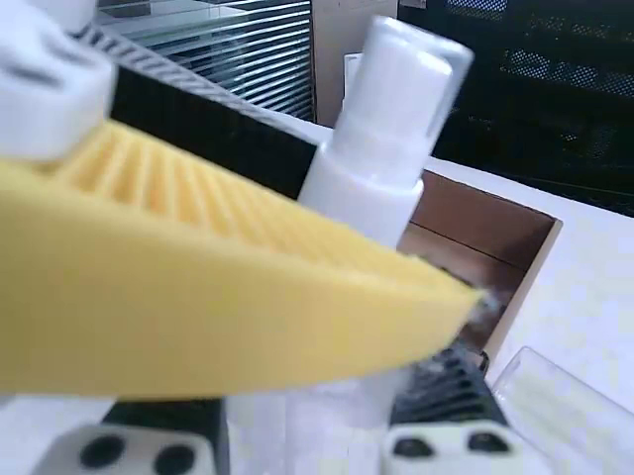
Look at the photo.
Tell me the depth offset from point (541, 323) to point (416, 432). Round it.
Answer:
-22 centimetres
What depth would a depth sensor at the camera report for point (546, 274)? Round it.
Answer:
34 centimetres
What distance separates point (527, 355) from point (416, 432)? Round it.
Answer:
23 centimetres
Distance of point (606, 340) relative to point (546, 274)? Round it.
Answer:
6 centimetres
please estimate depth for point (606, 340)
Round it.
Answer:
29 centimetres
